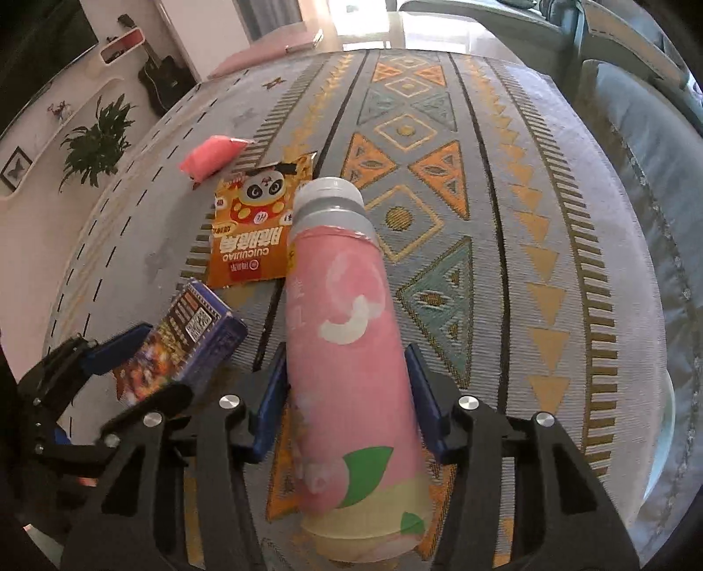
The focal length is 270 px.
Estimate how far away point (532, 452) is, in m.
0.053
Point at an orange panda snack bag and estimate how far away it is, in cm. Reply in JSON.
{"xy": [252, 222], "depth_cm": 17.7}
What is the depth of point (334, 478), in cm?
6.8
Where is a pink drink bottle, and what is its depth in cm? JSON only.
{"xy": [362, 482], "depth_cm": 6.6}
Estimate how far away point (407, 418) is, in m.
0.083
